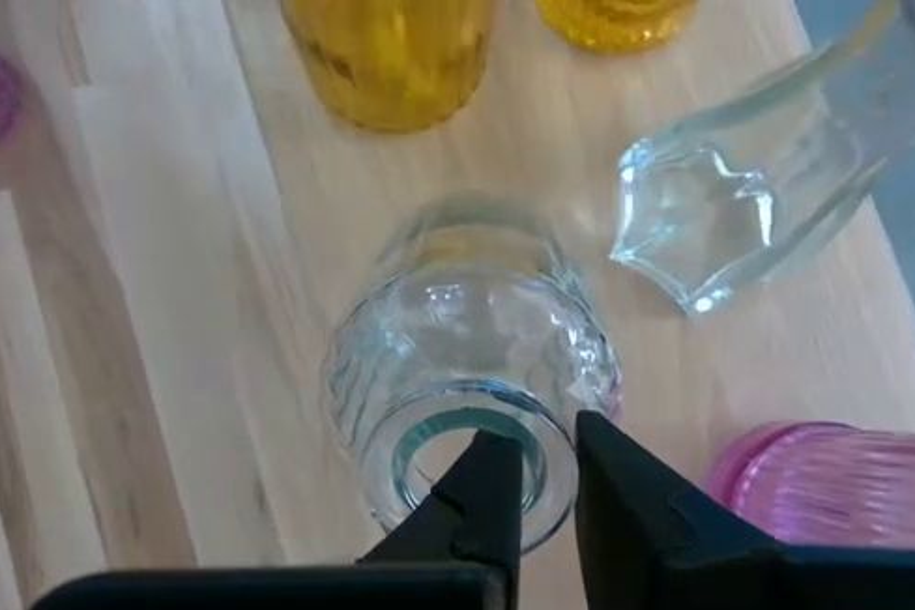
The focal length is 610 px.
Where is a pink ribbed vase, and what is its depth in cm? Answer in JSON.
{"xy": [835, 485], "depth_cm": 14.7}
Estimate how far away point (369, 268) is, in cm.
19.6
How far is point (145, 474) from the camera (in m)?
0.321
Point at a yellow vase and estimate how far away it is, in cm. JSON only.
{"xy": [393, 53], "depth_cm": 15.5}
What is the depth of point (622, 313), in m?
0.201
